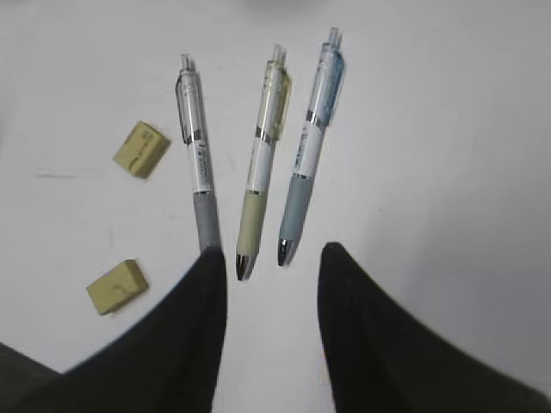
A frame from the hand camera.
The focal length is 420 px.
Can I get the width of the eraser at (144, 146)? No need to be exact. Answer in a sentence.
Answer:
In reality, the eraser at (144, 146) is 3 cm wide.
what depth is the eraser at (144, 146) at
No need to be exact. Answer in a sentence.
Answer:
The estimated depth of the eraser at (144, 146) from the camera is 28 cm.
